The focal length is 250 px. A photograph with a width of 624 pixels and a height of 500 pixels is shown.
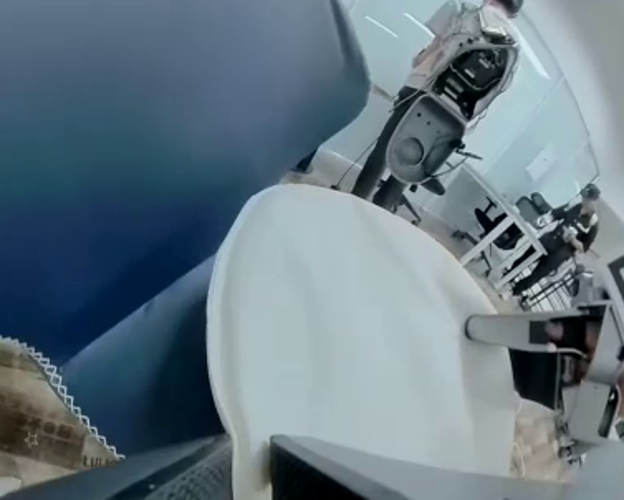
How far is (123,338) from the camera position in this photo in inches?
7.22

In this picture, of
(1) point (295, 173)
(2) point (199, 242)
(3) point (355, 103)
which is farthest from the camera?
(1) point (295, 173)

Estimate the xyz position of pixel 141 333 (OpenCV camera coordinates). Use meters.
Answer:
(-0.165, 0.077, 0.197)

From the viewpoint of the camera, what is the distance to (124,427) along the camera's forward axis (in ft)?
0.43

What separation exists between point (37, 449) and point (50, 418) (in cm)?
8.6

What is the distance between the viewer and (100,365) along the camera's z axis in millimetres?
155

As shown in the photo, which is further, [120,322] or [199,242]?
[199,242]

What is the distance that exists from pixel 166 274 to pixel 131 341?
79mm

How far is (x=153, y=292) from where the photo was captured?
225 mm

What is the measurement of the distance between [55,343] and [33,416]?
1.798 ft

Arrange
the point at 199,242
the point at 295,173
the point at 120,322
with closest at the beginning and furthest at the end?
the point at 120,322
the point at 199,242
the point at 295,173

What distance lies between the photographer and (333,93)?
278 millimetres

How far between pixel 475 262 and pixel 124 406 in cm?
364.2

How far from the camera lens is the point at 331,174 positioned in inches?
89.97

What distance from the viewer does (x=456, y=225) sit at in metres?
3.45

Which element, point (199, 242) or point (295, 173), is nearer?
point (199, 242)

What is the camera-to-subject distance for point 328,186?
203.7 cm

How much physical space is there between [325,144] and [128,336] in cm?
273.1

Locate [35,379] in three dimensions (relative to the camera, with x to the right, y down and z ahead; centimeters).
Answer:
(-67.8, 28.8, 32.2)

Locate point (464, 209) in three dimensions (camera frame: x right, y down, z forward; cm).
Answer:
(200.4, -59.0, 329.2)

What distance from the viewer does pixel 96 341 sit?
16.7 cm

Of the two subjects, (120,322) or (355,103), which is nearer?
(120,322)

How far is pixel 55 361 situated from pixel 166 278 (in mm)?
138
